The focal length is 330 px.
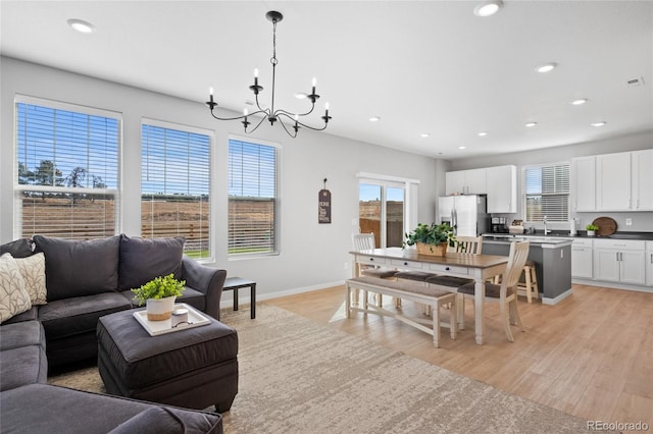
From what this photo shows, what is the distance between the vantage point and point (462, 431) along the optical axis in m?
1.90

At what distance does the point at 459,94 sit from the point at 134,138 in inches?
148

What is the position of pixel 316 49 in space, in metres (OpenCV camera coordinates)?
(-0.08, -1.43, 2.84)

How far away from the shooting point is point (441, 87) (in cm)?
369

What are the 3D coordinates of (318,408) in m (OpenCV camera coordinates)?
(-0.05, 1.22, 2.12)

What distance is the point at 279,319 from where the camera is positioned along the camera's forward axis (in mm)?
3904

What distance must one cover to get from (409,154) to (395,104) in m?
3.25

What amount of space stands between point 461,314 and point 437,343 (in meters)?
0.68

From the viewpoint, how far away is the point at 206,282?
3.26 metres

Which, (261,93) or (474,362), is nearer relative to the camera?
(474,362)

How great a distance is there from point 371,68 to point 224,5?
1.48 metres

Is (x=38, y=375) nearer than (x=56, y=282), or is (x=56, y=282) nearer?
(x=38, y=375)

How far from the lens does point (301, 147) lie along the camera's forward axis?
5.33 m

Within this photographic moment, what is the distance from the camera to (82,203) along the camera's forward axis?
138 inches

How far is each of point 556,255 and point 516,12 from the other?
3.69 metres

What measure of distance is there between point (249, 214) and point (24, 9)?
3024mm

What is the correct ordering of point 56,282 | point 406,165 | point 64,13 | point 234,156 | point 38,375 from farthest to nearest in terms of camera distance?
point 406,165, point 234,156, point 56,282, point 64,13, point 38,375

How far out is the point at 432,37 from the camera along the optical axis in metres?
2.66

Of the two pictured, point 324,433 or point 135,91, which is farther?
point 135,91

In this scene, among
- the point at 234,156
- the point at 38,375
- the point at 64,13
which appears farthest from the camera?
the point at 234,156

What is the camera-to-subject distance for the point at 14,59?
3.10 m

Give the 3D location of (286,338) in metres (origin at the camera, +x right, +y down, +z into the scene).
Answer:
(-0.40, 1.21, 3.30)

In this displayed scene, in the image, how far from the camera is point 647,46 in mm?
2762
